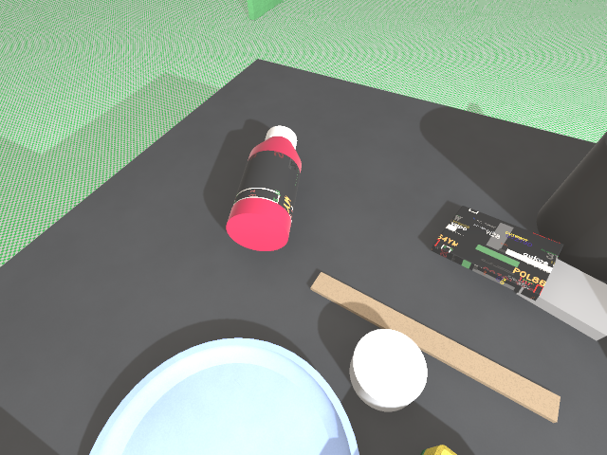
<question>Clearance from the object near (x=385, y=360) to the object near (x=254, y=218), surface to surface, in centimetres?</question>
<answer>about 9 centimetres</answer>
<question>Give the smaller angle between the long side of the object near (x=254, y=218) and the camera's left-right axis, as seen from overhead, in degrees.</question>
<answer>about 83°</answer>
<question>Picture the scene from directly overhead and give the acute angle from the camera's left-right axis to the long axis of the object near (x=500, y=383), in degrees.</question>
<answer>about 32°</answer>
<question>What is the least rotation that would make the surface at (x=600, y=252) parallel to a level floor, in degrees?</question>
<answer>about 90°</answer>
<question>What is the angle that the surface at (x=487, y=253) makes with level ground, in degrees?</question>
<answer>about 9°</answer>
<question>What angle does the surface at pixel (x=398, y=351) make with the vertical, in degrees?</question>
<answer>about 90°</answer>
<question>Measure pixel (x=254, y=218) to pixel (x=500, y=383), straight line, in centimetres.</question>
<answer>about 19 centimetres</answer>
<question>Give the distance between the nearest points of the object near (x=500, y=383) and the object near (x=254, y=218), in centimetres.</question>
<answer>about 3 centimetres</answer>
